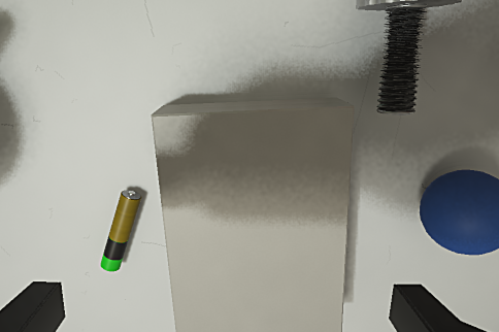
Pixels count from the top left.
What is the up/down distance the TCP must travel in the tool frame to align with the bolt located at (406, 21), in cm? Roughly is fine. Use signs: + is up. 8
What is the depth gap between the gripper fingertips and the box located at (256, 218), along the approach direction only, in cm? Roughly is fine. 6
how much distance between gripper fingers and the spot at (286, 167)
Measure in cm. Roughly is fine. 7
I need the offset from my fingertips to the ball located at (469, 212) along my own left/right, up/down and forward/back axes. Measure in cm. Roughly is fine. Use signs: + is right and up and forward. (10, 1, 5)
Is the bolt located at (406, 21) left or right of the gripper, and by how much, in cm? Roughly is fine. Use signs: + is right. 7
fingertips—the battery located at (121, 230) distance, in cm? Roughly is fine. 10
